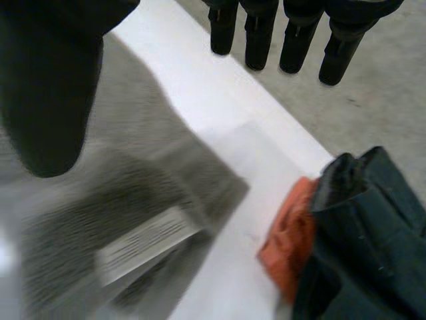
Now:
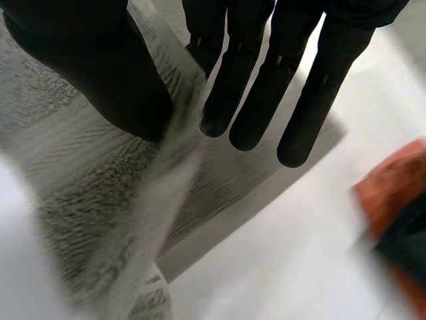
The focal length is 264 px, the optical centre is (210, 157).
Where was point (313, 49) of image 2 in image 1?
[189, 121]
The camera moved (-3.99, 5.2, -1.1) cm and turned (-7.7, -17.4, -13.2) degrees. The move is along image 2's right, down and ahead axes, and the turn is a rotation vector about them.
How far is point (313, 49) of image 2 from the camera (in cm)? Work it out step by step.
In image 1: (189, 121)
Lens distortion: small
With the camera's turn undone = (189, 121) rotated by (7.7, 17.4, 13.2) degrees = (284, 88)
Disparity in y = 88 - 49 = 39 px
Pixels from centre = 88 - 157 = -69 px
Depth = (focal length * move down - pixels from centre * move ahead) / disparity = (264 * 5.2 - (-69) * (-1.1)) / 39 = (1372.8 - 75.9) / 39 = 1296.9 / 39 = 33.3 cm
